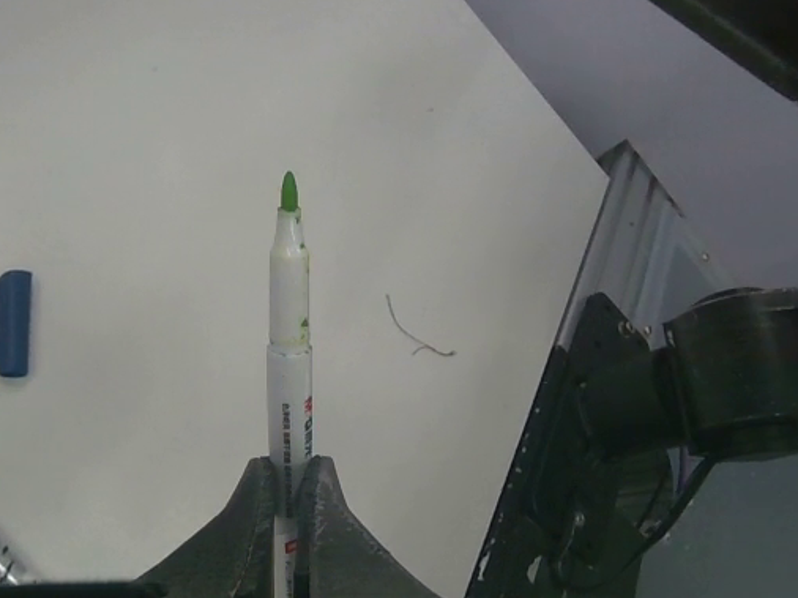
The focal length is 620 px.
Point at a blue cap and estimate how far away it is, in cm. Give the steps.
Pixel: (8, 321)
Endpoints: (7, 377), (11, 270)
Apparent span = sqrt((11 - 7)**2 + (377 - 270)**2) = 107 px
Real span ~ 4.2 cm
Depth = focal length * real span / apparent span = 620 * 4.2 / 107 = 24.3 cm
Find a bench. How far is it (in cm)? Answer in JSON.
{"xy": [131, 112], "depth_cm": 29.6}
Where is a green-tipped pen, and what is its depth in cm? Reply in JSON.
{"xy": [292, 341], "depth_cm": 12.9}
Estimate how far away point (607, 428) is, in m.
0.391
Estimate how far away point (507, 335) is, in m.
0.411
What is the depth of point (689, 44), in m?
0.491
